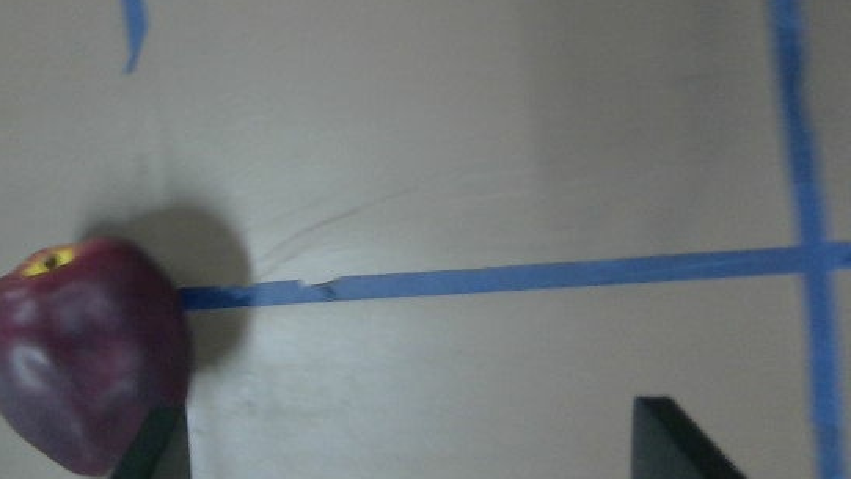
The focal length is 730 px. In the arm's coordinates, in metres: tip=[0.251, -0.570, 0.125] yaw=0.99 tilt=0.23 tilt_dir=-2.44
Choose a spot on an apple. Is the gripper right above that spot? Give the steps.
Apple: at (77, 336)
Going straight down, the gripper lands at: (456, 285)
Error right in the image ≈ -0.135 m
Error up in the image ≈ -0.012 m
Image right, in the arm's axes = (cos(yaw), sin(yaw)) = (cos(0.99), sin(0.99)) = (0.549, 0.836)
Image up, in the arm's axes = (-sin(yaw), cos(yaw)) = (-0.836, 0.549)
Move = error right * image right + error up * image up = -0.135 * (0.549, 0.836) + (-0.012) * (-0.836, 0.549) = (-0.064, -0.119) m
Goal = tip + move = (0.251, -0.570) + (-0.064, -0.119) = (0.187, -0.689) m
Distance to move = sqrt((-0.064)^2 + (-0.119)^2) = 0.135 m
Lined up (within 0.02 m)? 0.135 >= 0.02, so no
